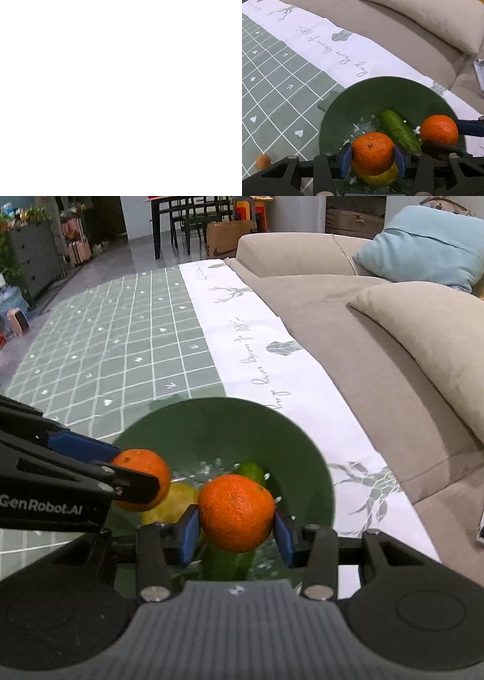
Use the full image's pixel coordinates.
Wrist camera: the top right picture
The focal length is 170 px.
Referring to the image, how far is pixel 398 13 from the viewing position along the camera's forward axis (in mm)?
508

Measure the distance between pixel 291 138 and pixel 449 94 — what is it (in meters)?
0.336

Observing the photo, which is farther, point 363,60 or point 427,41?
point 427,41

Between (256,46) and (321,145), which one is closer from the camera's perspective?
(321,145)

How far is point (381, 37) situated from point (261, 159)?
1.301 feet

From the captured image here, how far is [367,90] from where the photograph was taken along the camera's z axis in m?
0.249

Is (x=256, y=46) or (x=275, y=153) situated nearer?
(x=275, y=153)

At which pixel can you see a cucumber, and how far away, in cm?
(397, 129), 24.4 cm

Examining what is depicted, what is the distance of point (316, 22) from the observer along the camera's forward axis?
45.6cm

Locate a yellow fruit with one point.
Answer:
(378, 176)

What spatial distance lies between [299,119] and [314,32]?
0.262m

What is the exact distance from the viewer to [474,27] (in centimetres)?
39.3

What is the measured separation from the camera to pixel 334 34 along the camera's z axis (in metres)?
0.425

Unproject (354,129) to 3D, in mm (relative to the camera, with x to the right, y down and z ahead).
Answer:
(-13, 53, 277)

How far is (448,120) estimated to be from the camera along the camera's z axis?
16.2 centimetres

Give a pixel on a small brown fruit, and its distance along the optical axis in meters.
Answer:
(263, 161), 0.215 meters

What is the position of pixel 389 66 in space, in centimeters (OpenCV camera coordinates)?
(6.1, -7.3, 37.4)

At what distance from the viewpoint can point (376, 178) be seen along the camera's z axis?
7.44 inches

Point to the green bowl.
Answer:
(338, 115)

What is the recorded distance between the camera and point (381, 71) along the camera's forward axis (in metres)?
0.363

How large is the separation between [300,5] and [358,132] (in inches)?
21.36
